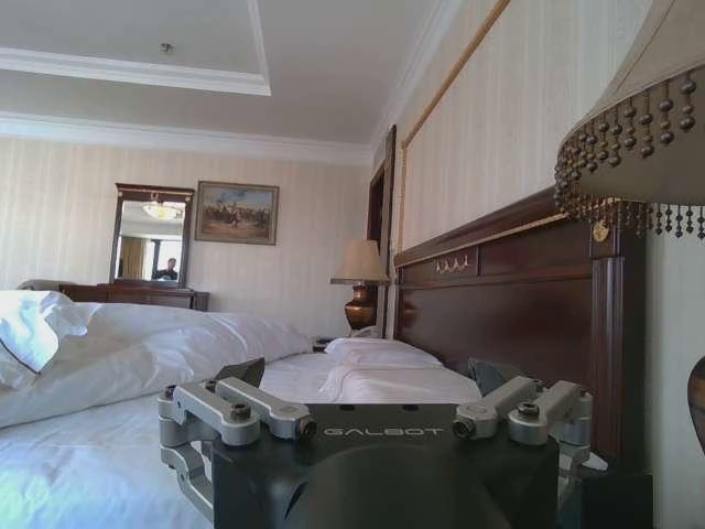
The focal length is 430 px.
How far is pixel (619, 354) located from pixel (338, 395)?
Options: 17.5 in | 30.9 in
30.9 in
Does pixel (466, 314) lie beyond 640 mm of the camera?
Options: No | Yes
Yes
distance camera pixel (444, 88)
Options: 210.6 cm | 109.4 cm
210.6 cm
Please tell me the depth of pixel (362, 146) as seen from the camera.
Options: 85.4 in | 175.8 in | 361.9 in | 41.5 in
175.8 in
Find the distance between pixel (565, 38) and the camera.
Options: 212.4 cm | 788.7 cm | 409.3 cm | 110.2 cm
110.2 cm
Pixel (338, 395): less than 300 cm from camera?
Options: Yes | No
Yes
